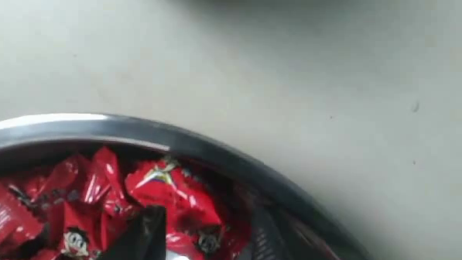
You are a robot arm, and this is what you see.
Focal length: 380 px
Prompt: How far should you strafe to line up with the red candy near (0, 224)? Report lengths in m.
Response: left by 0.079m

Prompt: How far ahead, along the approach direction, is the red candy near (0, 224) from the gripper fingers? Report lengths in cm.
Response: 2.3cm

